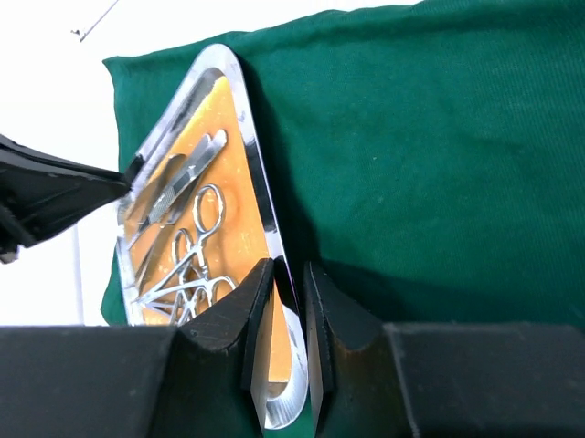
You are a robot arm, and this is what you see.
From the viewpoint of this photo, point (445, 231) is 0.106 m away.
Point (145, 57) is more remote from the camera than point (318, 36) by 0.125 m.
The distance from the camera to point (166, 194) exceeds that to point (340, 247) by 0.120 m.
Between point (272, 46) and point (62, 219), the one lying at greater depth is point (62, 219).
